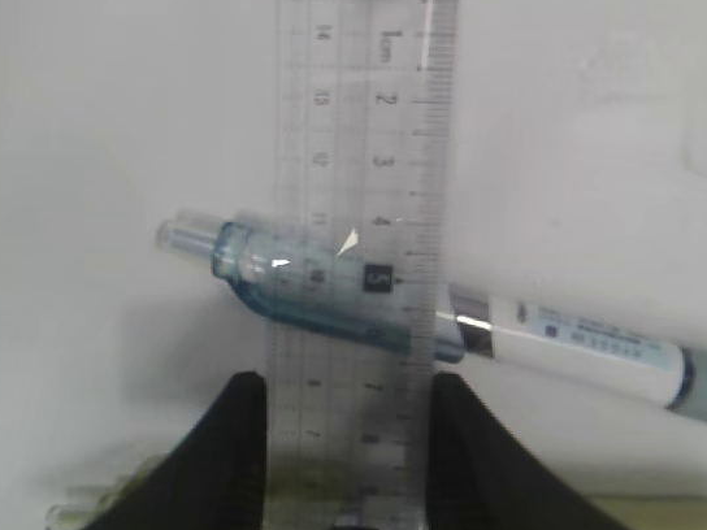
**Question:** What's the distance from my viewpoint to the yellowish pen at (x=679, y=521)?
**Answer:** 4.6 inches

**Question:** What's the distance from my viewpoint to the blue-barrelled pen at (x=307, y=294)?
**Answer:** 4.4 inches

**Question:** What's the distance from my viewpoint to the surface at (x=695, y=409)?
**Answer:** 4.4 inches

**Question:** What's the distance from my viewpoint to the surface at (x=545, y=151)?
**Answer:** 4.4 inches

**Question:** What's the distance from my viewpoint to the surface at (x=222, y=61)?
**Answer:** 4.4 inches

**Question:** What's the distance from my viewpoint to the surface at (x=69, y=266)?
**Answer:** 4.8 inches

